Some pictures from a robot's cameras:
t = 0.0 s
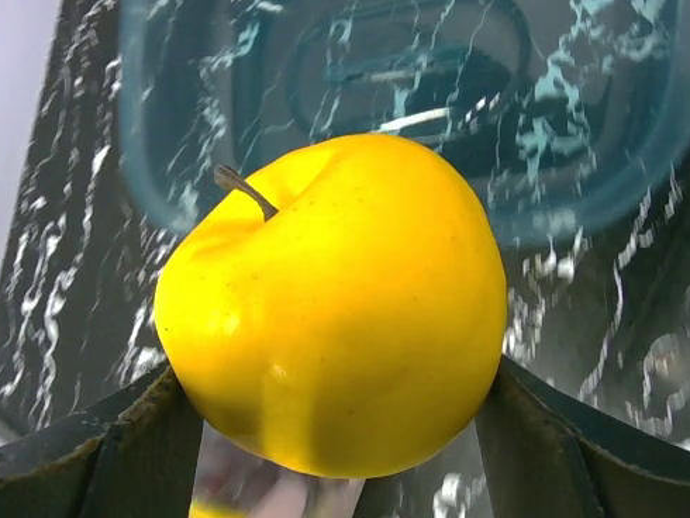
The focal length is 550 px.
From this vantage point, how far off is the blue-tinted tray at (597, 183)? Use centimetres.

That's 32.9 cm.

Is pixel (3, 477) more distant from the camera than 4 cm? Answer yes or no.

yes

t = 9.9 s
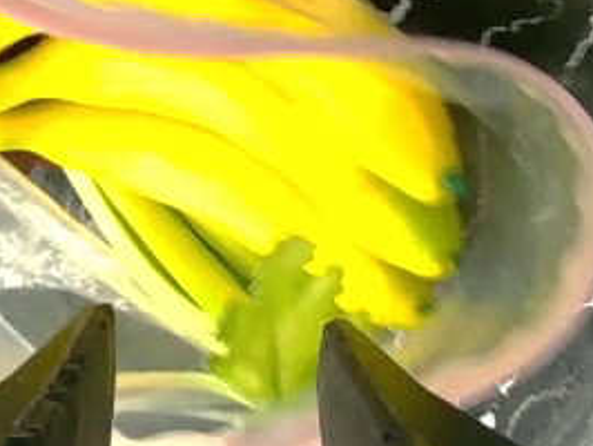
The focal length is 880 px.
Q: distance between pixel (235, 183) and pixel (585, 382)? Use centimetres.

It's about 12.4 cm.

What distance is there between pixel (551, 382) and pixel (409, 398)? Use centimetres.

Looks like 19.3 cm.

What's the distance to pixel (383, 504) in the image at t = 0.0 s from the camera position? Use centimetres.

38.8 cm from the camera.

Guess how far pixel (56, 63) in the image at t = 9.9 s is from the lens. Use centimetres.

Looks like 26.9 cm.

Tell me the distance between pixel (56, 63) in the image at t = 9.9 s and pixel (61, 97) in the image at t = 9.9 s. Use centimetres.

~1.2 cm

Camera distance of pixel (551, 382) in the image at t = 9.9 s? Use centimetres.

Depth: 28.4 cm.

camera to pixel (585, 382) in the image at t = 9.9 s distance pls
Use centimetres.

Roughly 27.6 cm from the viewpoint.

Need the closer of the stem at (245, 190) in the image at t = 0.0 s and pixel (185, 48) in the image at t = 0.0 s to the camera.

That would be the stem at (245, 190) in the image at t = 0.0 s.

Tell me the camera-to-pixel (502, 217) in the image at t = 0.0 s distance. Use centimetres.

Pixel (502, 217) in the image at t = 0.0 s sits about 35.5 cm away.

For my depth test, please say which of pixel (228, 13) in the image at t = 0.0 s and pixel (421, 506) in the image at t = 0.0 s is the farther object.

Pixel (228, 13) in the image at t = 0.0 s is farther.

